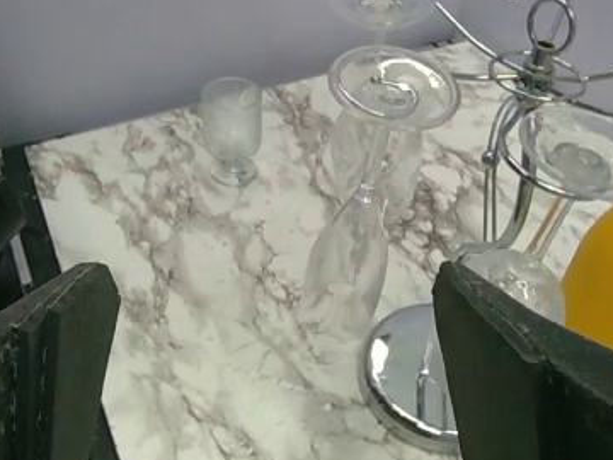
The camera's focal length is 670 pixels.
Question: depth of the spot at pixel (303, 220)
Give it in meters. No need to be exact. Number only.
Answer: 0.76

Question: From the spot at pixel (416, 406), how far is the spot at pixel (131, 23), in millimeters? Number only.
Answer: 583

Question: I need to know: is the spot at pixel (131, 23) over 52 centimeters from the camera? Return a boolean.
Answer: true

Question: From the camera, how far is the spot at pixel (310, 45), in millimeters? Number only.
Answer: 997

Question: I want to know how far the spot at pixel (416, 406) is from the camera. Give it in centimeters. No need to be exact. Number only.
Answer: 57

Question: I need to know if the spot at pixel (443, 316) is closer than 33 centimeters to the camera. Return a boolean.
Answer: true

